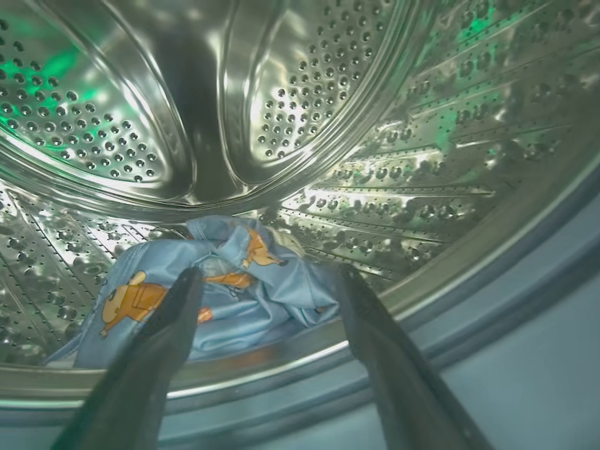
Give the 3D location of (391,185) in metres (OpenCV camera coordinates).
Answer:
(0.096, -0.041, 0.338)

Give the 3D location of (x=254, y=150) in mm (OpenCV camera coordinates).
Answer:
(-60, -94, 391)

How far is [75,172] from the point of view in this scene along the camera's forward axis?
337mm

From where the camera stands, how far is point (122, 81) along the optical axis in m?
0.291

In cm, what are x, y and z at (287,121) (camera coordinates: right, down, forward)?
(-1.7, -12.7, 38.3)

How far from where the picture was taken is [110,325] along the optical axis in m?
0.184

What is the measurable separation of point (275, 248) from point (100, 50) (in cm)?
25.0

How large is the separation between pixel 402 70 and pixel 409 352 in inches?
14.20

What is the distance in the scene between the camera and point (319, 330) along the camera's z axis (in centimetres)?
18.5

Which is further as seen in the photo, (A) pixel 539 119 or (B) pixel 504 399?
(A) pixel 539 119

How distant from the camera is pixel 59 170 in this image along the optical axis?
0.327 m

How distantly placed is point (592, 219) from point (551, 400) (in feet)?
0.227

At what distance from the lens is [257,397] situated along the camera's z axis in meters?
0.155

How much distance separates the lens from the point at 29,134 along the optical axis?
0.298m

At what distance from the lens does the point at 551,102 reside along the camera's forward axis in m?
0.239

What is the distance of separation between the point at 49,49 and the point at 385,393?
1.216ft

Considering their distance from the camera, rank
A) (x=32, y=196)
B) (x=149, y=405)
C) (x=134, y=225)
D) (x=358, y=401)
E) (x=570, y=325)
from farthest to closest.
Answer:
(x=134, y=225) > (x=32, y=196) > (x=358, y=401) > (x=570, y=325) > (x=149, y=405)

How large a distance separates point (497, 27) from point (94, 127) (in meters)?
0.396

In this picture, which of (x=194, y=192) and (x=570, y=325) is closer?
(x=570, y=325)

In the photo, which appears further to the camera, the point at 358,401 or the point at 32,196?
the point at 32,196

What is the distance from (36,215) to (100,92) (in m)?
0.141

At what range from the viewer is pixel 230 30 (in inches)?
11.29

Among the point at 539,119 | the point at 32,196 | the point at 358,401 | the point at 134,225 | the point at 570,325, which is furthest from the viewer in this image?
the point at 134,225
